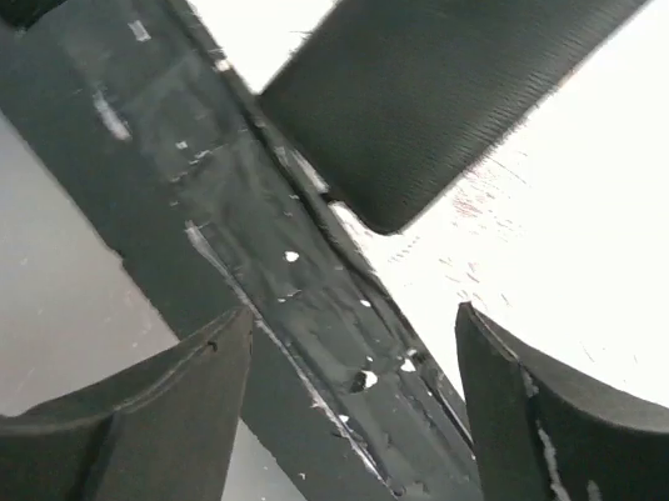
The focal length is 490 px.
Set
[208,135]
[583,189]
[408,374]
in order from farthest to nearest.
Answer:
[408,374]
[208,135]
[583,189]

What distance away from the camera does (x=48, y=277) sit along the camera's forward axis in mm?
321

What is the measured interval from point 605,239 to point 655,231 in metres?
0.026

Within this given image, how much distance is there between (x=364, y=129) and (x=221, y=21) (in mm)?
98

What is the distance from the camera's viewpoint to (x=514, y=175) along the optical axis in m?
0.261

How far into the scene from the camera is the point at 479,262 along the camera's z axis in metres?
0.276

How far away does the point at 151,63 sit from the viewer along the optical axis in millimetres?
277

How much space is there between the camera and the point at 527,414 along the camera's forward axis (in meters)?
0.085

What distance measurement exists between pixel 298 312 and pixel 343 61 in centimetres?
14.8

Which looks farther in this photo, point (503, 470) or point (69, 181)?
point (69, 181)

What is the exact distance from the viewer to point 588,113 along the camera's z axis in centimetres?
24.7

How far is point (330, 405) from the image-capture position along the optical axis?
1.036 feet

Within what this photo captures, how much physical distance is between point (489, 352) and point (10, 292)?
33.0 centimetres

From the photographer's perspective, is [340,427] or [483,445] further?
[340,427]

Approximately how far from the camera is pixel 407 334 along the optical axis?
0.973 feet

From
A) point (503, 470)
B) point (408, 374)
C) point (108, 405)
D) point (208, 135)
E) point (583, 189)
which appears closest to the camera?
point (108, 405)

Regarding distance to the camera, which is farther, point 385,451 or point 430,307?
point 385,451

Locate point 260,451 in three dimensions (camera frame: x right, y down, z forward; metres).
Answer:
(-0.050, 0.136, 0.333)

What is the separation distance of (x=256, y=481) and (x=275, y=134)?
0.771ft

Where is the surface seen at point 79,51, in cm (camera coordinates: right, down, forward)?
(-14.2, -11.1, 28.0)

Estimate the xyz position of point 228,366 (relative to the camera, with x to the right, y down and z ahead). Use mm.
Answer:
(-26, 29, 124)

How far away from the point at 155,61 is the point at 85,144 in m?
0.065

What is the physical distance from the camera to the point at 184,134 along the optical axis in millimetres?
285
